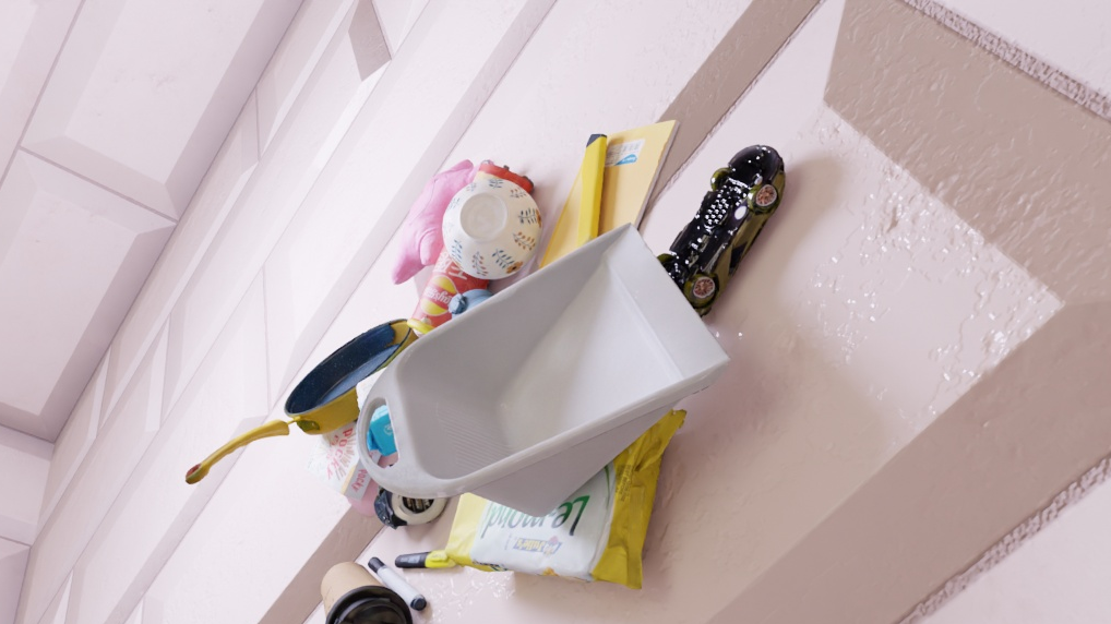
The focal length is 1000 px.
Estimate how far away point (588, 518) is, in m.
0.83
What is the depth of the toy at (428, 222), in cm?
130.4
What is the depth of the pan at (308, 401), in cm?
122.8
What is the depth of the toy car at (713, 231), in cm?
83.1
